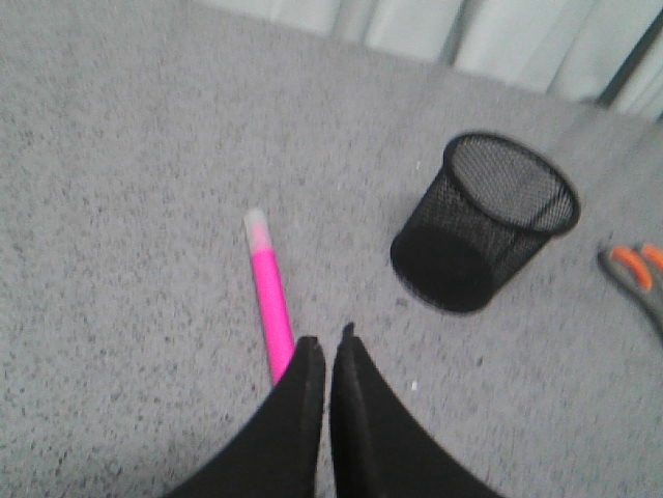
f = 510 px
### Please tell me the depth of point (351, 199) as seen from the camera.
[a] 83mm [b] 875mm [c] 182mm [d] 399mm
[d] 399mm

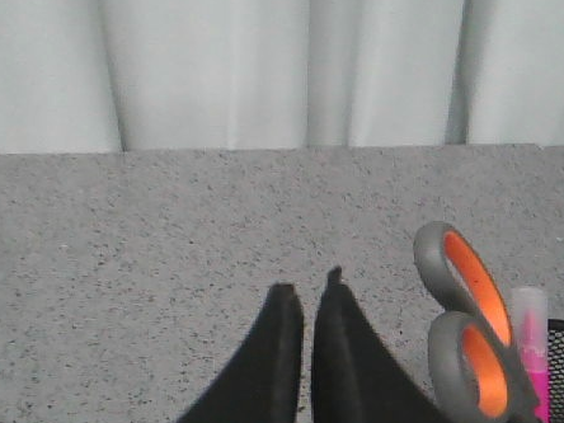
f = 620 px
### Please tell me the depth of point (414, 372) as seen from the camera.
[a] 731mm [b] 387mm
[b] 387mm

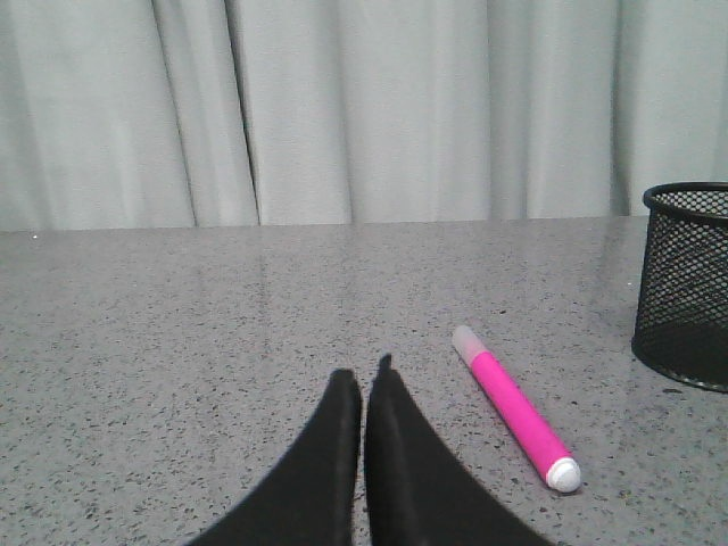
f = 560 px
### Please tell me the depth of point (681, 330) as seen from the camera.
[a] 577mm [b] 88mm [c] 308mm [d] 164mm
[c] 308mm

